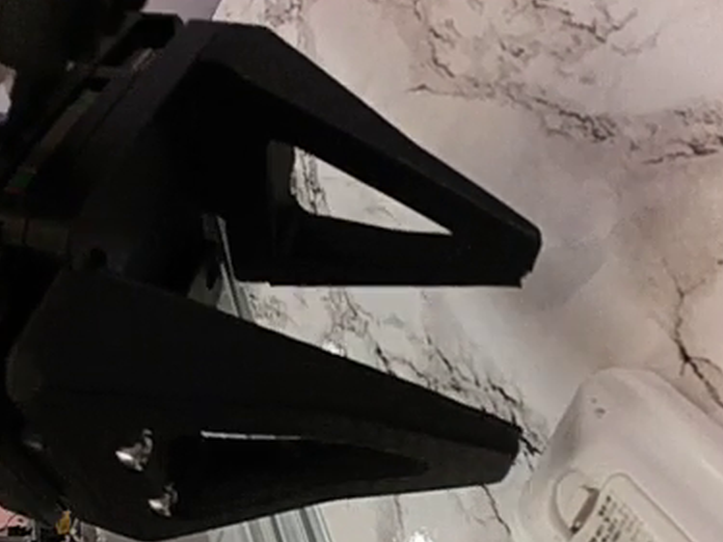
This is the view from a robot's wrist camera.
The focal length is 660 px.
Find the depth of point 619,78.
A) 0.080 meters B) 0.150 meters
B)
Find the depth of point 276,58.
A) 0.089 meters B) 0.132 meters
B)
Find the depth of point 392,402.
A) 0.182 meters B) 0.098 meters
B)
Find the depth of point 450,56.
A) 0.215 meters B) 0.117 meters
A)
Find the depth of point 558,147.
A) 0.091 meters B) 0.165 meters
B)
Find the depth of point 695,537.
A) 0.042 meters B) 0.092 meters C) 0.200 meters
B)
